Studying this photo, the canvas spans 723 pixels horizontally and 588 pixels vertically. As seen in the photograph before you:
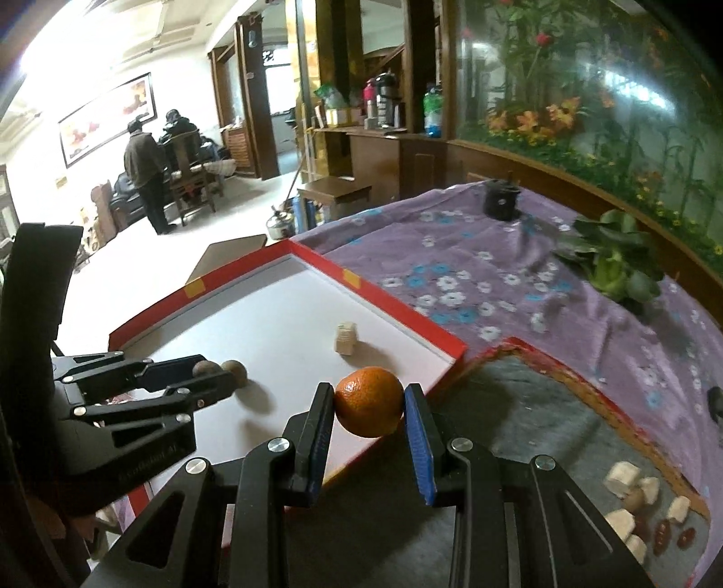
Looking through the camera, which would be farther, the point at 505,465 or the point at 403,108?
the point at 403,108

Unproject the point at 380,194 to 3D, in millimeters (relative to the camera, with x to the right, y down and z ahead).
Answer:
(95, -754, 1532)

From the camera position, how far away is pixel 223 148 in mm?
3214

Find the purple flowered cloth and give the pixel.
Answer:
(452, 253)

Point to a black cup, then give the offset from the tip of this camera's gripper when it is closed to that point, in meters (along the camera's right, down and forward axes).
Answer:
[499,199], offset (0.229, -0.244, 0.271)

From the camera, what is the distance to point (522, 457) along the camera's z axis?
158 mm

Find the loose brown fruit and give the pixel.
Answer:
(235,372)

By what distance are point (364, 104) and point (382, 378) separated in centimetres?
198.9

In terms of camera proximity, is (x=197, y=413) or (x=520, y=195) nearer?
(x=197, y=413)

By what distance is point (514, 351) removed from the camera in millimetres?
220

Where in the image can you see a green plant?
(610, 258)

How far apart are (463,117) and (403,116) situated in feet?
1.333

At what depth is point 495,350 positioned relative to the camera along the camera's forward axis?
0.223 m

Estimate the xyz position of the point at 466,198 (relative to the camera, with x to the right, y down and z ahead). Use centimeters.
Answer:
(19.6, -23.6, 47.3)

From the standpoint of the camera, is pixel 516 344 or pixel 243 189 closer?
pixel 516 344

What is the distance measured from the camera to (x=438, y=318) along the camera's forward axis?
264mm

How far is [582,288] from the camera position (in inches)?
11.34

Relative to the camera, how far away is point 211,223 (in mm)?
2316

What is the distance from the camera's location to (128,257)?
2.084 m

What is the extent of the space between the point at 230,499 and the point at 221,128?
4.934m

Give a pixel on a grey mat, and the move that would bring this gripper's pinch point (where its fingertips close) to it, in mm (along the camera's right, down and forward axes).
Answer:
(520, 434), offset (114, 47, 41)

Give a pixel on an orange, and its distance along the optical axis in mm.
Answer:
[368, 400], 112 mm

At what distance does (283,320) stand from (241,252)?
0.788 m
